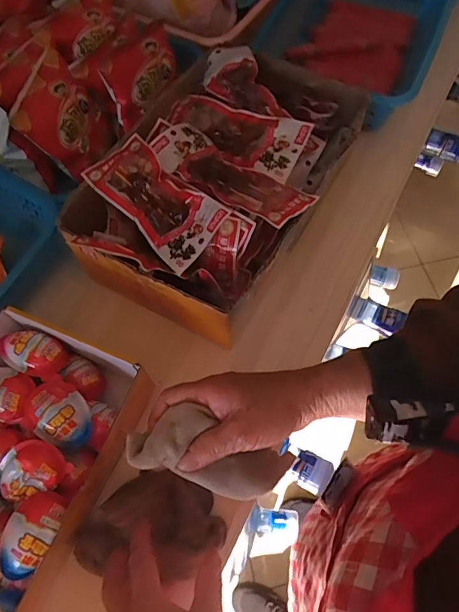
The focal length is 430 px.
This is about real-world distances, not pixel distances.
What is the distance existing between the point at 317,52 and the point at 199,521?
2.309 ft

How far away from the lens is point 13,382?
42.6 cm

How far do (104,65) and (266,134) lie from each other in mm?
212

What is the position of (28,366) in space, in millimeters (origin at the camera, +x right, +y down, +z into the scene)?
(-206, 62, 443)

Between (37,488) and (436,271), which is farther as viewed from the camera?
(436,271)

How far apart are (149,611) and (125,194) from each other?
39.3cm

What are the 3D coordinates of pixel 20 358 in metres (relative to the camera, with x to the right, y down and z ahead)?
(-0.212, 0.053, 0.438)

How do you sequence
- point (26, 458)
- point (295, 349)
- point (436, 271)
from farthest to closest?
point (436, 271)
point (295, 349)
point (26, 458)

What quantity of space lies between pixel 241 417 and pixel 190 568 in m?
0.174

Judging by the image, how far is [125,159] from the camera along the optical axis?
511 mm

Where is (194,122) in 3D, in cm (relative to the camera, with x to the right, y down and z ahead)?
(-4.6, -24.3, 57.2)

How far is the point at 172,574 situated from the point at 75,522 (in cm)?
10.4

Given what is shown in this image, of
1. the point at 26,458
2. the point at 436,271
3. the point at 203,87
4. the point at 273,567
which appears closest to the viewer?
the point at 26,458

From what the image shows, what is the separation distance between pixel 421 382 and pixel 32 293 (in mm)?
439

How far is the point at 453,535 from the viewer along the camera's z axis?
0.655 feet

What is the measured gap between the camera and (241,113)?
543 millimetres

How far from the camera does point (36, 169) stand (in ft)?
1.923

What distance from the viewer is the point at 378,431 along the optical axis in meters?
0.305

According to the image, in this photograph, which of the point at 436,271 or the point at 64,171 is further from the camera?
the point at 436,271

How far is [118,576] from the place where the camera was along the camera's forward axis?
0.375 m

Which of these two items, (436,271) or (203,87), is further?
(436,271)

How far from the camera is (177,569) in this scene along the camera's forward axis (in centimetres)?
40.7

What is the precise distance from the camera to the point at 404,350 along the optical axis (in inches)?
13.96
